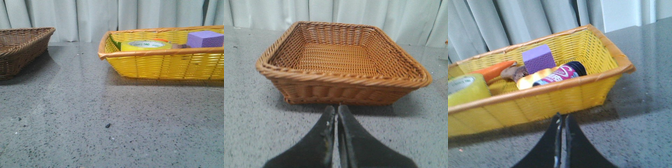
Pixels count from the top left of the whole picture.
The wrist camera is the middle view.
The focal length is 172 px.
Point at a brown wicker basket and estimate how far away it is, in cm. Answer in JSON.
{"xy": [343, 75], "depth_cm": 21.7}
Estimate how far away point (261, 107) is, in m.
0.251
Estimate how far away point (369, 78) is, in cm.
21.8
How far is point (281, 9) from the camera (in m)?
0.598
